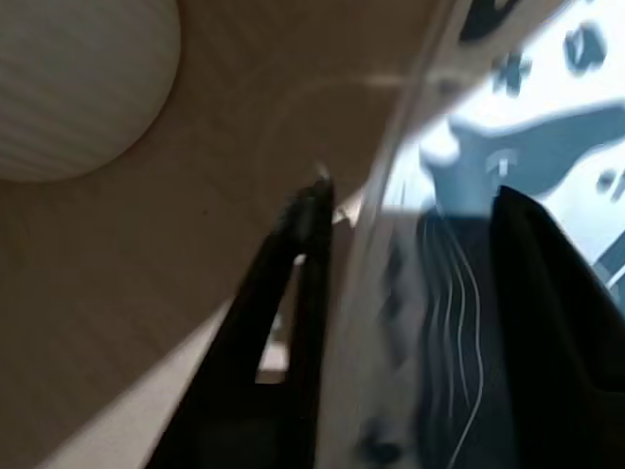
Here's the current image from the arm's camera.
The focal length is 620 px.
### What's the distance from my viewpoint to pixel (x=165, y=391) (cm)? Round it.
20

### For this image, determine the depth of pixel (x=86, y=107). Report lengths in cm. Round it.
17

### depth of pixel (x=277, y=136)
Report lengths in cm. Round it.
19

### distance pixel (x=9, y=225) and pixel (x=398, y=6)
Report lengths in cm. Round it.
14

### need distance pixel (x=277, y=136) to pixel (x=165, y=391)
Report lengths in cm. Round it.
9

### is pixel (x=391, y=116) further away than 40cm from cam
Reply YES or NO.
NO.

